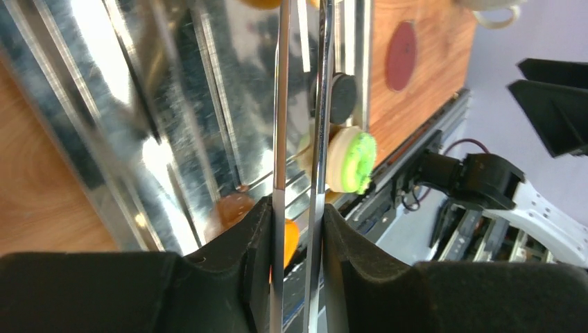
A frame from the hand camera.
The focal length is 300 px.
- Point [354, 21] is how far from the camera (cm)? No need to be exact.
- Approx. 27 cm
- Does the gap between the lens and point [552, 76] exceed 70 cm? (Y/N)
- N
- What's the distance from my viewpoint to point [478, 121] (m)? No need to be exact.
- Approx. 0.73 m
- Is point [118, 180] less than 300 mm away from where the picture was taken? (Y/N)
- Y
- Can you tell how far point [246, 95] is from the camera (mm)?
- Approx. 202 mm
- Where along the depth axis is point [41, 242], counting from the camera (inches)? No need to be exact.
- Approx. 5 in
